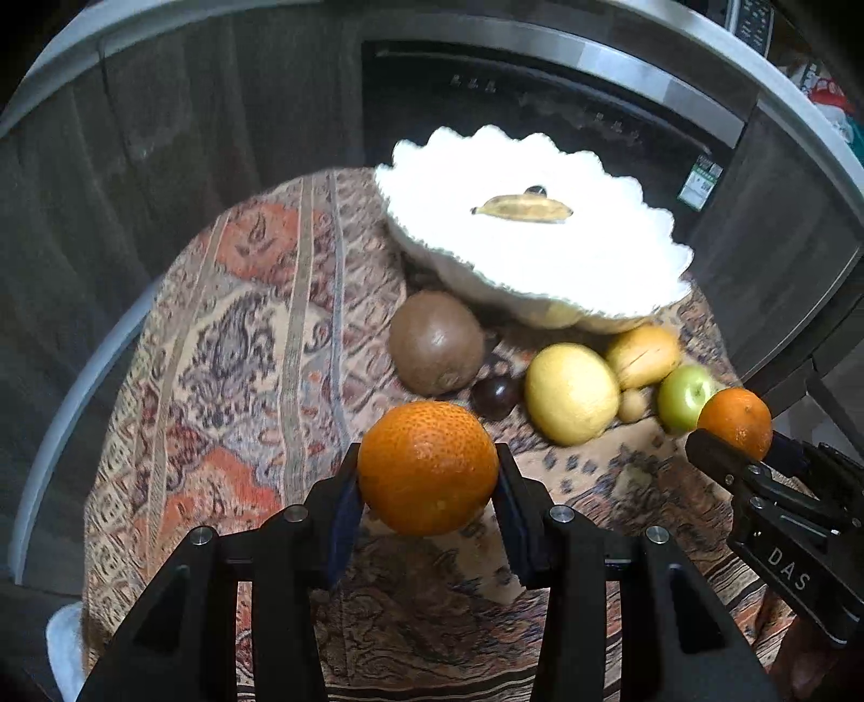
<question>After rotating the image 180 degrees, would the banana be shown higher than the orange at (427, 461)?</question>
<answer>no</answer>
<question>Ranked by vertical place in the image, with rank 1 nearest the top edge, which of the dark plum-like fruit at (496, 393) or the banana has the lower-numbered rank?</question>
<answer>the banana</answer>
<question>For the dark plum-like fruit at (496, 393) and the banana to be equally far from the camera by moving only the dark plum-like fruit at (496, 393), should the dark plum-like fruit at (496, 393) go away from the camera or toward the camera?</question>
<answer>away from the camera</answer>
